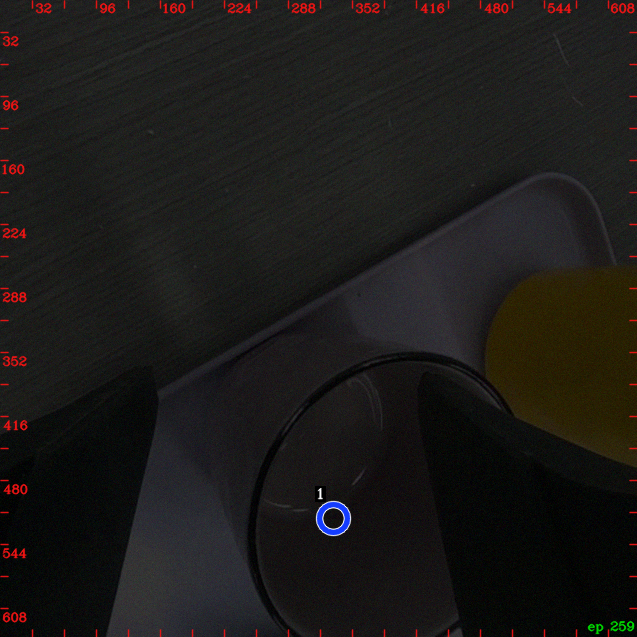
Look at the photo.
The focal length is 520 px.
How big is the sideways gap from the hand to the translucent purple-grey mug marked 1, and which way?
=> Right by 1.9cm
